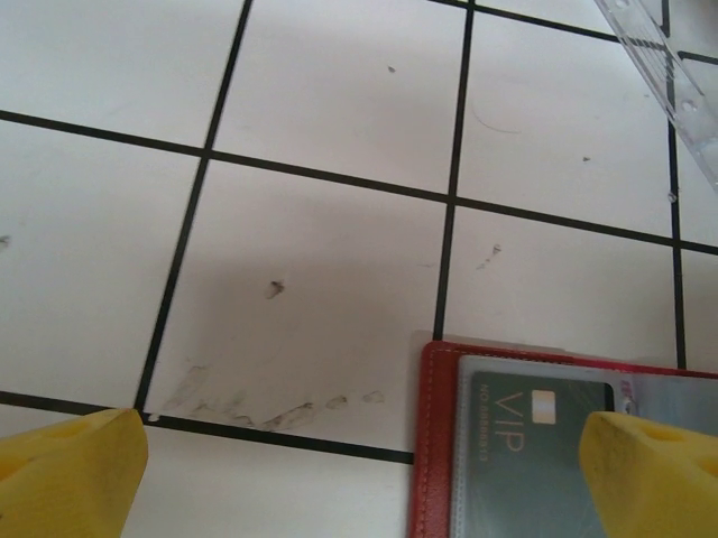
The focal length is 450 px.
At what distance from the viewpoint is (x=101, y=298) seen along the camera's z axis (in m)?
0.156

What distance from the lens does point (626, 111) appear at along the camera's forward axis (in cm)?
20.2

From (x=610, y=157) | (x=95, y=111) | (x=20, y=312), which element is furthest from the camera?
(x=610, y=157)

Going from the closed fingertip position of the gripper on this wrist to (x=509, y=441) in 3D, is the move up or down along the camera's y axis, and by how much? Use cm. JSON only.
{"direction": "down", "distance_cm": 2.6}

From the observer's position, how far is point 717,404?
0.172m

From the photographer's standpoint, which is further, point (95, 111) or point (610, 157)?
point (610, 157)

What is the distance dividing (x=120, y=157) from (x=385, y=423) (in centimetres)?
14.1

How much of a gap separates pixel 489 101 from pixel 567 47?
52mm

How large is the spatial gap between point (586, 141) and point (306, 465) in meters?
0.177

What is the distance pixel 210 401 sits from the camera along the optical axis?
0.152 m

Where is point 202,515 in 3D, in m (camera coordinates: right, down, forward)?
(-0.050, 0.079, 0.143)

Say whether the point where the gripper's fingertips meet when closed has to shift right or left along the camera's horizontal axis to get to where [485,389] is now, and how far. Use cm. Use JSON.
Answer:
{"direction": "right", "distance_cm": 4.5}

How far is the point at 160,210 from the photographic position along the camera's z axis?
16.6 cm

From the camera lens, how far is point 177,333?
15.6cm

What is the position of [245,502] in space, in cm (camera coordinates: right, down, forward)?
(-3.7, 7.6, 14.5)

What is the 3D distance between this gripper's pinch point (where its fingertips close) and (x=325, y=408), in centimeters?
6.4

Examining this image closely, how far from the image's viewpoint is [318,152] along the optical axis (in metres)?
0.179

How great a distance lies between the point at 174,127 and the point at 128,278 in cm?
6.3

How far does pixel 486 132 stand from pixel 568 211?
48 mm

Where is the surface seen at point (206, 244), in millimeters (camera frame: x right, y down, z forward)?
(-56, -10, 165)

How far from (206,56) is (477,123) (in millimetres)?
118

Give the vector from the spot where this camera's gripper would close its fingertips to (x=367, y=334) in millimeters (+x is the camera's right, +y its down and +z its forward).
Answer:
(2, -11, 70)

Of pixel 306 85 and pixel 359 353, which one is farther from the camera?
pixel 306 85

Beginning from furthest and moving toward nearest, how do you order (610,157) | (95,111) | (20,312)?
(610,157) > (95,111) > (20,312)

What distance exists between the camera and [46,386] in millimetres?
147

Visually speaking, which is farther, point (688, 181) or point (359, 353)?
point (688, 181)

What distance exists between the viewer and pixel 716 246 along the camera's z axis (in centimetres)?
18.9
